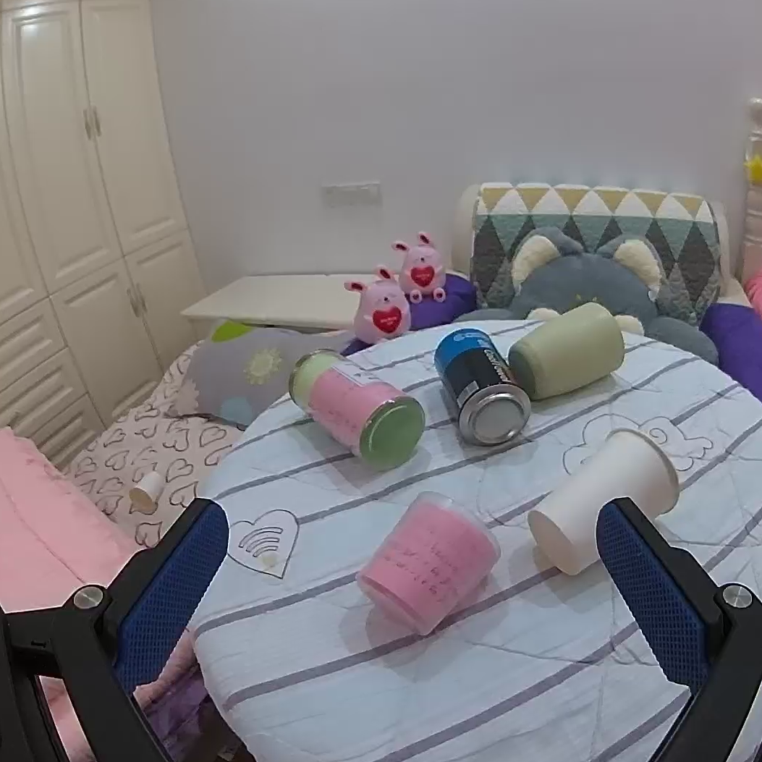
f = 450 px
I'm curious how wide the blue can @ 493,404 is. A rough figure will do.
Looks like 57 millimeters.

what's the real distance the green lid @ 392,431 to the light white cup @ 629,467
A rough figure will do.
Best guess: 185 millimeters.

